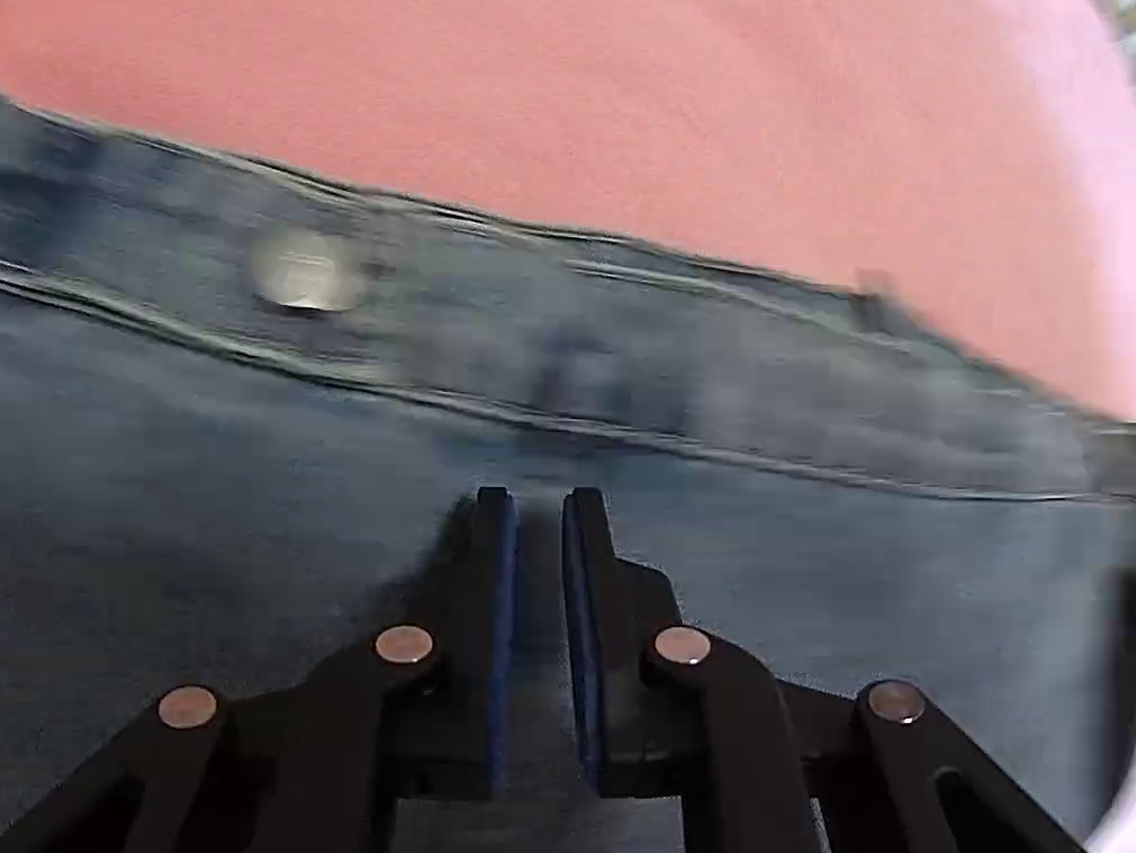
Suppose the arm on whichever side of the frame is closer handles the blue denim garment at pixel x=80, y=479. Is that the right-side arm?
no
If this image were projected onto a see-through screen, is the blue denim garment at pixel x=80, y=479 on the left or right for viewers on the projector's side?
left
